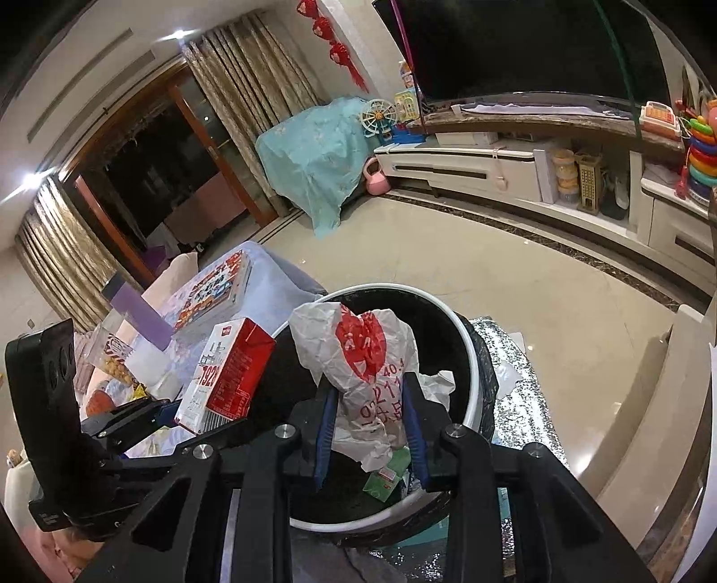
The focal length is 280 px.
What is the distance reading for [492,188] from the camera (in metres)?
1.01

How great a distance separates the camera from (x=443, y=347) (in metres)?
0.20

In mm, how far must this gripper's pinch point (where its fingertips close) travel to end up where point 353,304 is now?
134

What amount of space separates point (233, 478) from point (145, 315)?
22.14 inches

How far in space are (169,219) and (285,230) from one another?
7.333 ft

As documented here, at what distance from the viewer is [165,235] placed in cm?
304.7

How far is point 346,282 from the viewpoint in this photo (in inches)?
50.88

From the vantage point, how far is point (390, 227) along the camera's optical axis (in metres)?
1.46

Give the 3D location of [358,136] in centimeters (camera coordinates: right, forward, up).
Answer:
(-3.7, 158.7, 114.3)

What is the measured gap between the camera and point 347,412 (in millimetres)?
115

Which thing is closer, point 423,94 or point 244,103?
point 423,94

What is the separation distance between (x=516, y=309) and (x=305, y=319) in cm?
80.6

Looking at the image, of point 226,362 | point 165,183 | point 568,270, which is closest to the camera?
point 226,362

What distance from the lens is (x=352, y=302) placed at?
0.839 ft

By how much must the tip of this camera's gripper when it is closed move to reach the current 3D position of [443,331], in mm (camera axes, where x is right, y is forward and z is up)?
(57, 67, 19)

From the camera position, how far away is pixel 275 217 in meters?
2.65

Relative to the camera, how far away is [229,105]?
5.867ft

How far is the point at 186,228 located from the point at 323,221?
2668 millimetres

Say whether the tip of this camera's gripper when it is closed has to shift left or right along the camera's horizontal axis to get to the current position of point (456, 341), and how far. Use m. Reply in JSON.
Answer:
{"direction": "right", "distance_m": 0.061}

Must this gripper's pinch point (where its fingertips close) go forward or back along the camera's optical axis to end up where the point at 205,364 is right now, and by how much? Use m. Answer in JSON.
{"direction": "forward", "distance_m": 0.039}

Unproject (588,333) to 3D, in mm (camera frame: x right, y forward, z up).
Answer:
(620, 574, -72)

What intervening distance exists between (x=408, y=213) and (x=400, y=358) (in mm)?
1476

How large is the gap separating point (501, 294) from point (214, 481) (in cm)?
91.5

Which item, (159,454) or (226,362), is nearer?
(226,362)

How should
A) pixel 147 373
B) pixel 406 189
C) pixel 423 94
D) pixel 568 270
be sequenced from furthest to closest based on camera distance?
pixel 406 189 > pixel 423 94 > pixel 568 270 > pixel 147 373

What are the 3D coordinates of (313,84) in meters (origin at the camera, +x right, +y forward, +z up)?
(-0.508, 2.035, 2.207)

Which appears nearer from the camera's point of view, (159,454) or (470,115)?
(159,454)
